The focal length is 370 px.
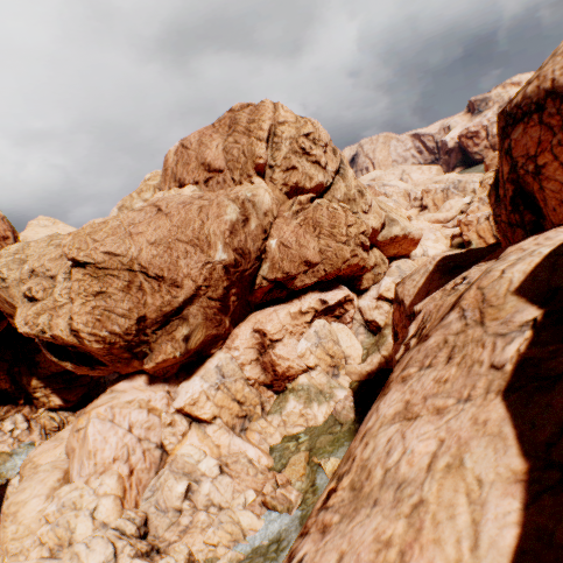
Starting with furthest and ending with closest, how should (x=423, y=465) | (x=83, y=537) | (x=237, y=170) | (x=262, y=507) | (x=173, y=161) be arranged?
(x=173, y=161) → (x=237, y=170) → (x=262, y=507) → (x=83, y=537) → (x=423, y=465)

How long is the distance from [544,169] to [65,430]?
132 ft

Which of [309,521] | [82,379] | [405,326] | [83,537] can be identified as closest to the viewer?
[309,521]

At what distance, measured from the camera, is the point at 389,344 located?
4154 centimetres

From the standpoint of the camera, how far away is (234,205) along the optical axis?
1470 inches

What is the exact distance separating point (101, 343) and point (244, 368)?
522 inches

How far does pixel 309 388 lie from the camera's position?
3944 centimetres

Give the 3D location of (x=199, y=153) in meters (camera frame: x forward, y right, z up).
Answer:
(45.67, -9.66, 15.48)

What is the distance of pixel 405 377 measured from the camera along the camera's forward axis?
9.26m

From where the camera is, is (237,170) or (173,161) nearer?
(237,170)

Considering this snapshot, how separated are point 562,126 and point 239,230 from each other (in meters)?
29.6

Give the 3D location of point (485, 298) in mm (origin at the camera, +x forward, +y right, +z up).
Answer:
(8945, 5131, -436)

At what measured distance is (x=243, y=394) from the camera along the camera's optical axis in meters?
37.7

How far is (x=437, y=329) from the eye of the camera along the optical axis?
983cm

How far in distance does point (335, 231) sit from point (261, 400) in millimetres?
20016

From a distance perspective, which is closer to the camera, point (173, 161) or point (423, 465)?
point (423, 465)

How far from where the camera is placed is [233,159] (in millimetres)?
44176

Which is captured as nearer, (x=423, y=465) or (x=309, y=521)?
(x=423, y=465)

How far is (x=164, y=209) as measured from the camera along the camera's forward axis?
3659 cm

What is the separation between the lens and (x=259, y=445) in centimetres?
3655

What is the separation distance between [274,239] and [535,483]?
37.3m

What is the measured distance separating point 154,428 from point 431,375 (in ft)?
104

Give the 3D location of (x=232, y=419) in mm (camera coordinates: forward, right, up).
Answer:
(36927, -4588, -13261)
